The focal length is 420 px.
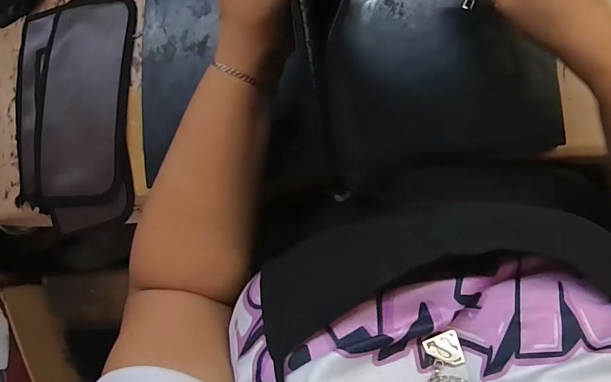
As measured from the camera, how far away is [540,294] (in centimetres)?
18.5

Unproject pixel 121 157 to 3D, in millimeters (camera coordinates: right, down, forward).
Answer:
(-206, -36, 433)

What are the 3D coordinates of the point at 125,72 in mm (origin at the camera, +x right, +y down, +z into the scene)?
(-209, -126, 430)

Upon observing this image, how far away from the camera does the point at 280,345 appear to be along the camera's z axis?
0.723ft

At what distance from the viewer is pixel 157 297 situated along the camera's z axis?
299 mm

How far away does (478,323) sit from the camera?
0.646ft

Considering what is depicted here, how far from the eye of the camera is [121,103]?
0.429 meters

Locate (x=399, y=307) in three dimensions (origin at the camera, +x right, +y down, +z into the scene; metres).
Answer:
(0.046, 0.059, 0.205)

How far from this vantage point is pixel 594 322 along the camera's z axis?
16.8cm

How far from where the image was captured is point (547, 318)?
17.6 centimetres

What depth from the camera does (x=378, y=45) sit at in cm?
35.7

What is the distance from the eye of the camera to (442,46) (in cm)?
34.8
